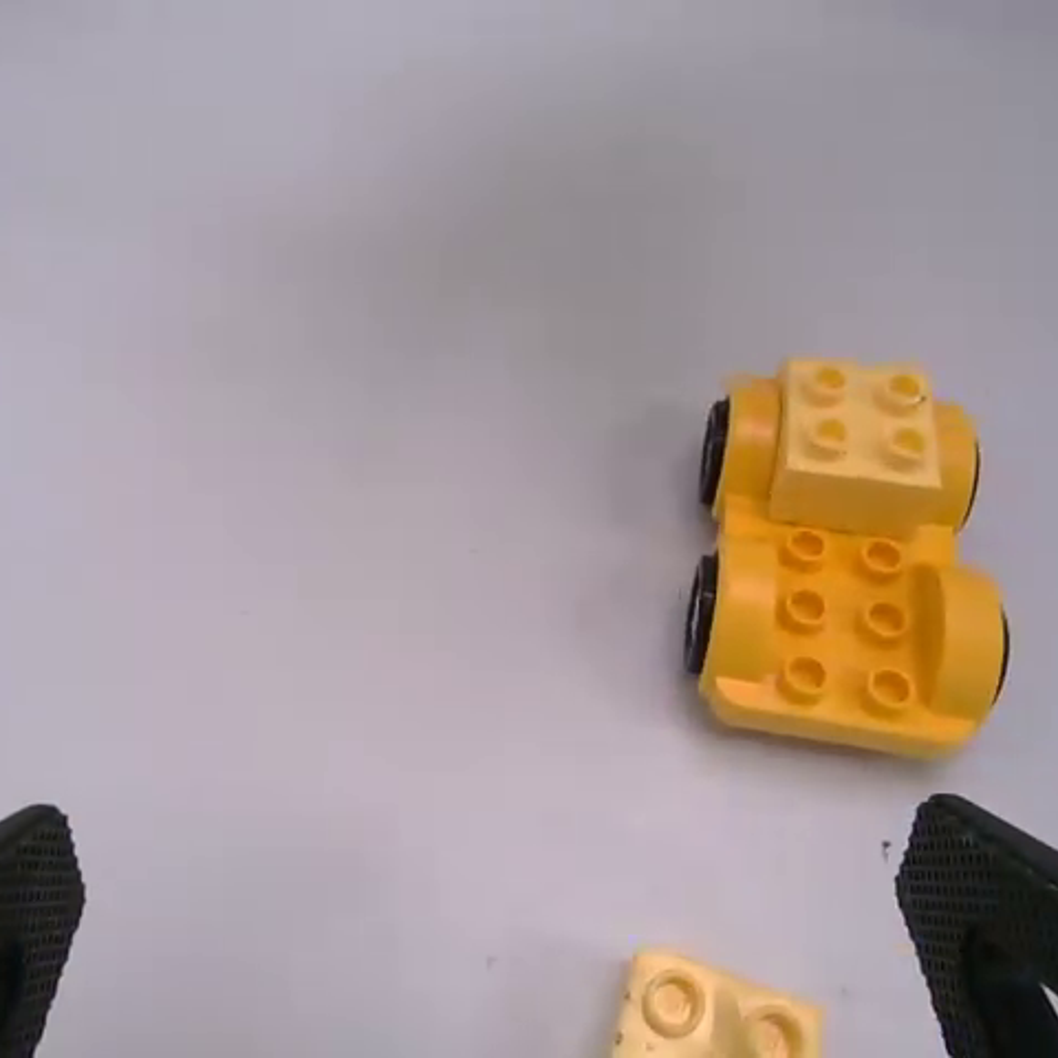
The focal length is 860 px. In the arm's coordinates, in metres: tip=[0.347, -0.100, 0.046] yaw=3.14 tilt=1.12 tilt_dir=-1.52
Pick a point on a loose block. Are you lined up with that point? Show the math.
Loose block: at (713, 1017)
Going straight down, the gripper lands at: (541, 991)
Error right in the image ~ 0.029 m
Error up in the image ~ -0.008 m
Image right, in the arm's axes = (cos(yaw), sin(yaw)) = (cos(3.14), sin(3.14)) = (-1.000, 0.002)
Image up, in the arm's axes = (-sin(yaw), cos(yaw)) = (-0.002, -1.000)
Move = error right * image right + error up * image up = 0.029 * (-1.000, 0.002) + (-0.008) * (-0.002, -1.000) = (-0.029, 0.008) m
Goal = tip + move = (0.347, -0.100) + (-0.029, 0.008) = (0.318, -0.092) m
Length of the move = sqrt((-0.029)**2 + 0.008**2) = 0.030 m
Lined up (within 0.02 m)? 0.030 >= 0.02, so no
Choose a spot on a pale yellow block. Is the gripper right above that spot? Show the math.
Pale yellow block: at (856, 452)
Going straight down, the gripper lands at: (541, 991)
Error right in the image ~ 0.074 m
Error up in the image ~ 0.095 m
Image right, in the arm's axes = (cos(yaw), sin(yaw)) = (cos(3.14), sin(3.14)) = (-1.000, 0.002)
Image up, in the arm's axes = (-sin(yaw), cos(yaw)) = (-0.002, -1.000)
Move = error right * image right + error up * image up = 0.074 * (-1.000, 0.002) + 0.095 * (-0.002, -1.000) = (-0.074, -0.095) m
Goal = tip + move = (0.347, -0.100) + (-0.074, -0.095) = (0.273, -0.195) m
Length of the move = sqrt((-0.074)**2 + (-0.095)**2) = 0.120 m
Lined up (within 0.02 m)? 0.120 >= 0.02, so no
